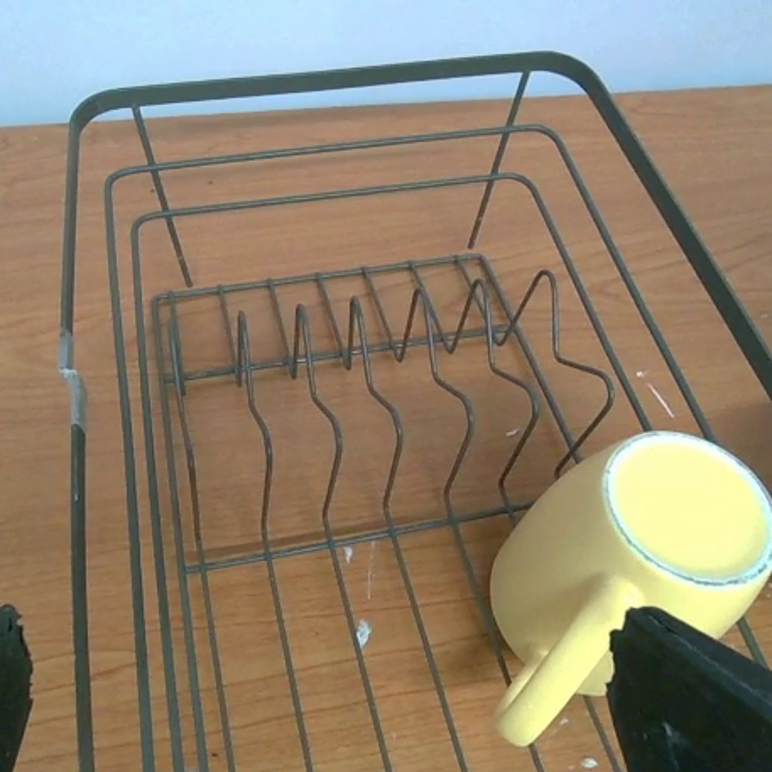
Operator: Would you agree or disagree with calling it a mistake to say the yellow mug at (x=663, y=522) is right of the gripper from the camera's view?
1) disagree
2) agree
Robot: 1) disagree
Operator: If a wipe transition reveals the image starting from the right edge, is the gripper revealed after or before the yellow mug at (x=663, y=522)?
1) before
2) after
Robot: 2) after
